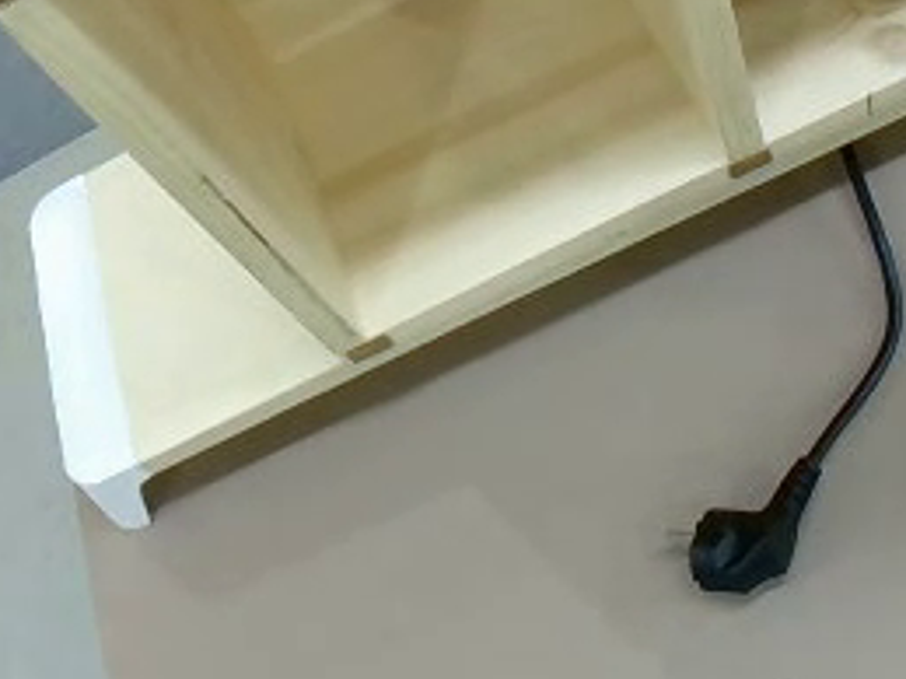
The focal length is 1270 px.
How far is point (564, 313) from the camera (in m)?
0.625
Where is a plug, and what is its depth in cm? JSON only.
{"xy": [739, 547], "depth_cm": 52.3}
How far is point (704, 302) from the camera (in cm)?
60.3
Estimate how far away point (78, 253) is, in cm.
67.0
